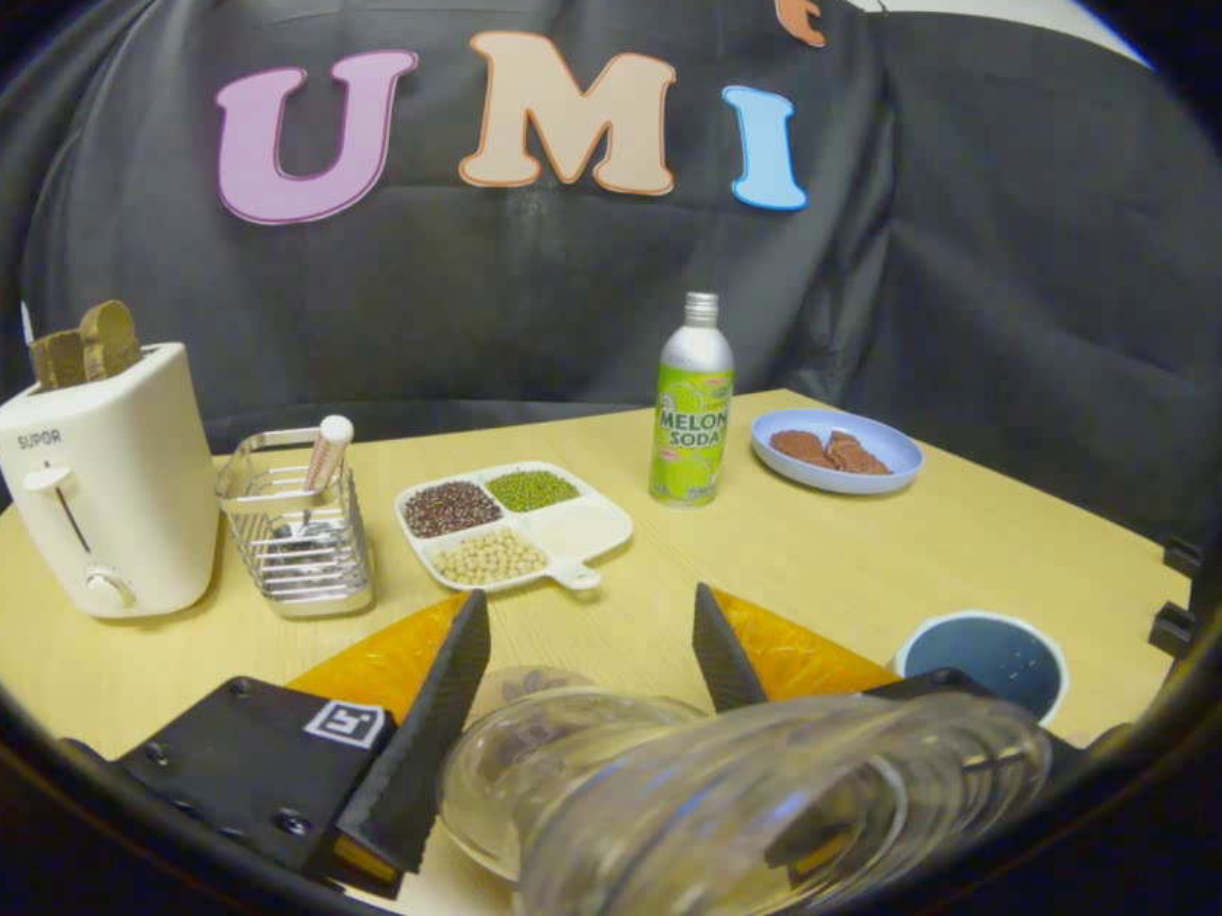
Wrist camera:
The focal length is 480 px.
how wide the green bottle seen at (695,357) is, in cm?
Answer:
5 cm
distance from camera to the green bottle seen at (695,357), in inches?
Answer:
13 in
